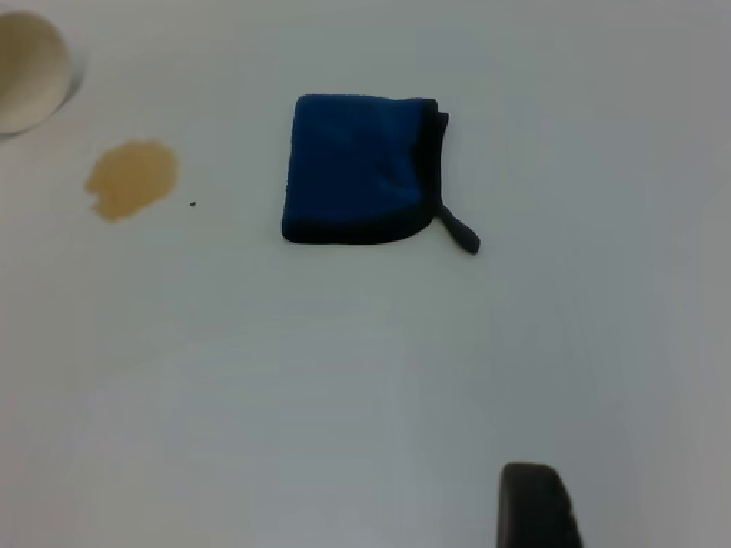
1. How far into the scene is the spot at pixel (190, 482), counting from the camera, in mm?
490mm
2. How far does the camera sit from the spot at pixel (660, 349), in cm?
52.3cm
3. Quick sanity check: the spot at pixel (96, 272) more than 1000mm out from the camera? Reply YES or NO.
NO
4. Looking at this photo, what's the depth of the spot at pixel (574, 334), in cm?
53.1cm
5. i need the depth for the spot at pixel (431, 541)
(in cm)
46.7cm
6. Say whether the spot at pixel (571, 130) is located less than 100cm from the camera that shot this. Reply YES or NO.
YES
